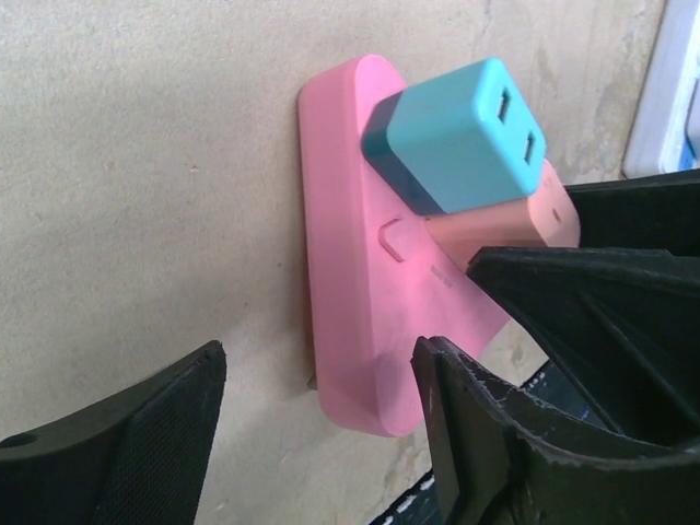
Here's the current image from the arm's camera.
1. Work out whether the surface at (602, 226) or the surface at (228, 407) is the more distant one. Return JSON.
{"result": "surface at (602, 226)"}
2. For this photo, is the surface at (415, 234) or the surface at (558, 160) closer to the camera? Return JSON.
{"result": "surface at (415, 234)"}
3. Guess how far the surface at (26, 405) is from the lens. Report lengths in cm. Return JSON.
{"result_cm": 13.4}
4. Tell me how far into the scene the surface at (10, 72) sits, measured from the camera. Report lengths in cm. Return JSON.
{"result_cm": 12.4}
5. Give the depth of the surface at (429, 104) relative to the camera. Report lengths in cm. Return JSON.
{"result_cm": 13.8}
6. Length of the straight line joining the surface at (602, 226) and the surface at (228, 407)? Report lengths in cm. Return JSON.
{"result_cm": 14.9}
